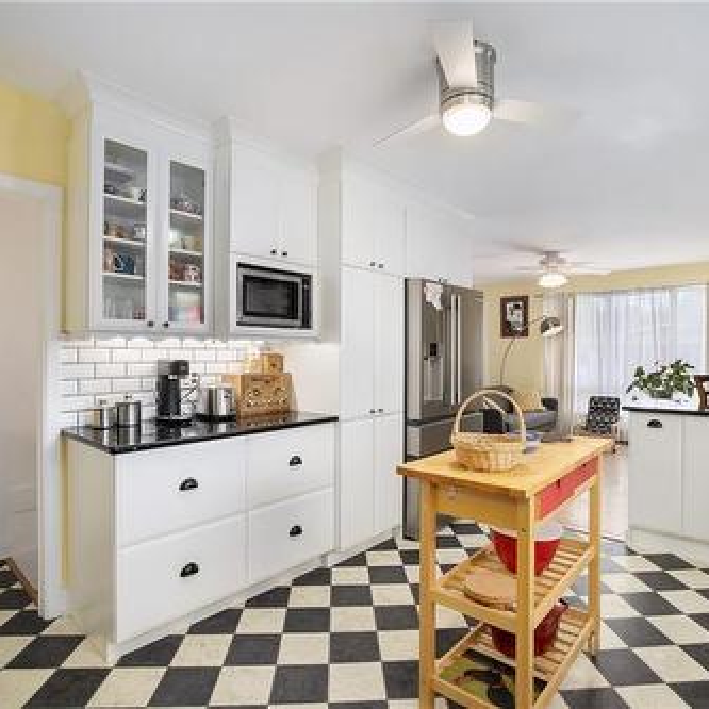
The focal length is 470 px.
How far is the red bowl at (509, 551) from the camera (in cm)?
173.3
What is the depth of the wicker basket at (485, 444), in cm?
156.7
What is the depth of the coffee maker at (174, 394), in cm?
256.2
